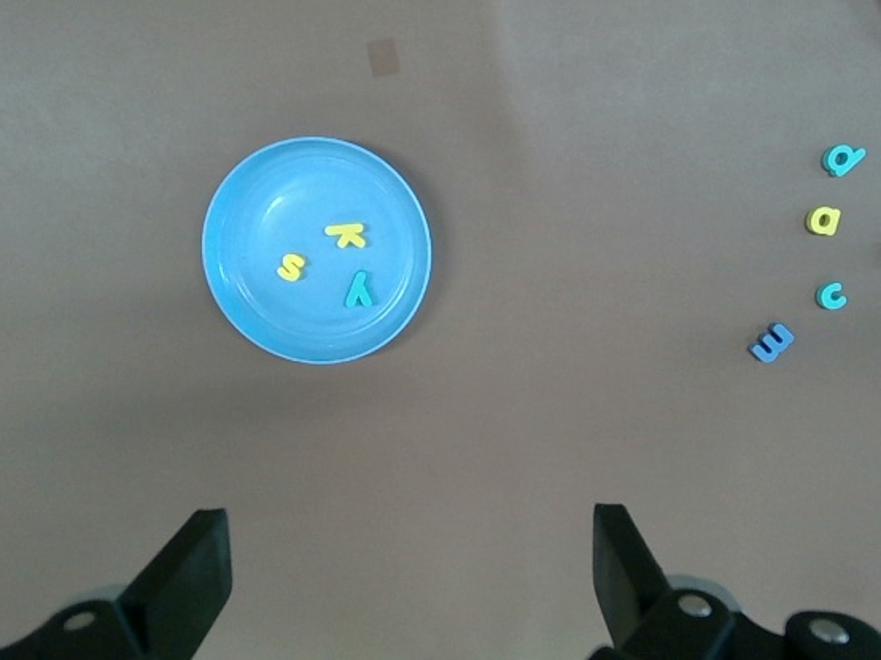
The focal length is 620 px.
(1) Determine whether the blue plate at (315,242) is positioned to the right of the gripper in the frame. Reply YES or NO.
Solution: NO
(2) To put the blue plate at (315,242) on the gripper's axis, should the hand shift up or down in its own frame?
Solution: You'd move up.
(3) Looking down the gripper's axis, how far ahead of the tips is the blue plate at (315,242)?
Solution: Something like 39.4 centimetres.
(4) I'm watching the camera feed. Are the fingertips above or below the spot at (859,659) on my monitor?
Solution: The fingertips appear above the spot at (859,659) in the image.
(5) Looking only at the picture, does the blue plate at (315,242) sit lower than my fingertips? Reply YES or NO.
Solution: NO.
